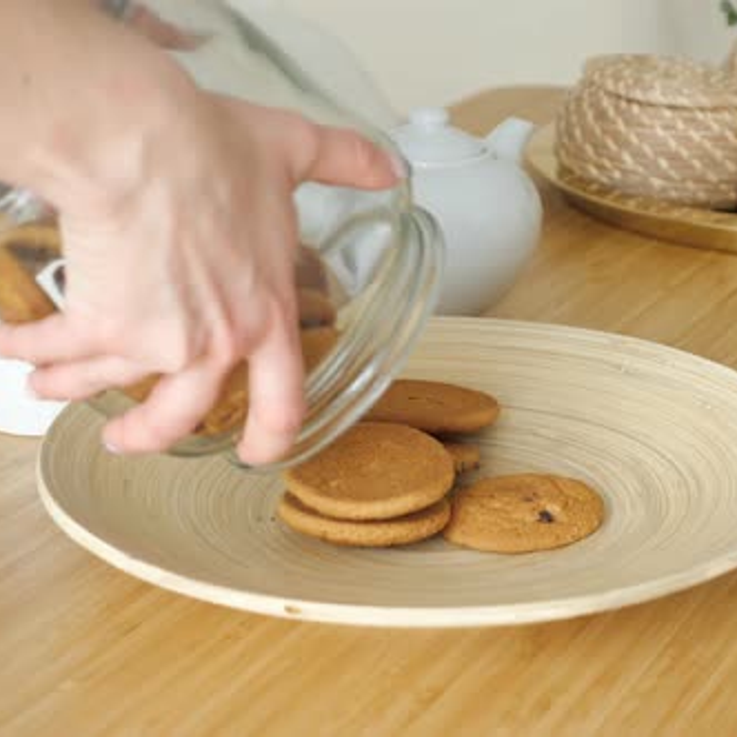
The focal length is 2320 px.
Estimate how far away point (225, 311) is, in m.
0.814
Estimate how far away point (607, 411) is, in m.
1.038
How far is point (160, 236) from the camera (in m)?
0.796
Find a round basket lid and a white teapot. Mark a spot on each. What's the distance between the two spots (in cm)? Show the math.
Round basket lid: at (673, 81), depth ≈ 130.1 cm
White teapot: at (473, 205), depth ≈ 114.4 cm
Difference across the image ≈ 13.7 cm
Depth difference = 130.1 − 114.4 = 15.7 cm
Straight-line distance = √(difference across the image² + depth difference²) = √(13.7² + 15.7²) = 20.8 cm
